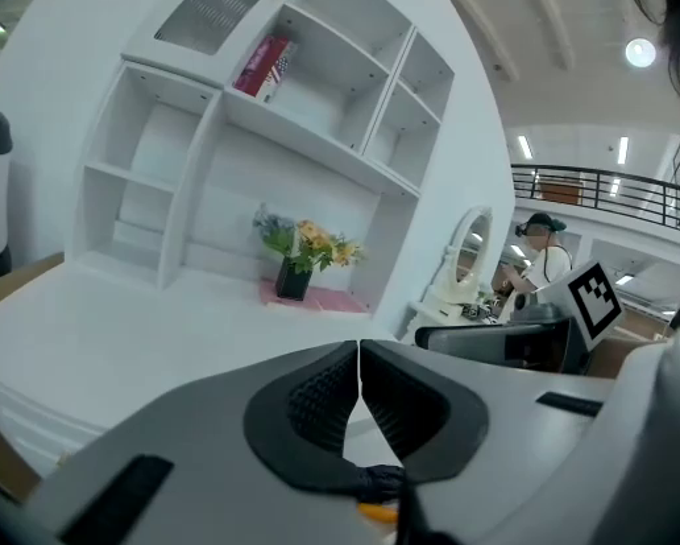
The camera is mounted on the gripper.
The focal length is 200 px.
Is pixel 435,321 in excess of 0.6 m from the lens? Yes.
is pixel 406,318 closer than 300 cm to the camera Yes.
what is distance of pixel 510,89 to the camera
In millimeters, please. 2422 mm or so.
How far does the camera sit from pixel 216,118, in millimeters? Roughly 374 mm.
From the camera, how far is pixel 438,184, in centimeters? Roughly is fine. 102 cm or so.
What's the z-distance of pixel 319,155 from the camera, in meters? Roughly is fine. Maybe 0.60 m.
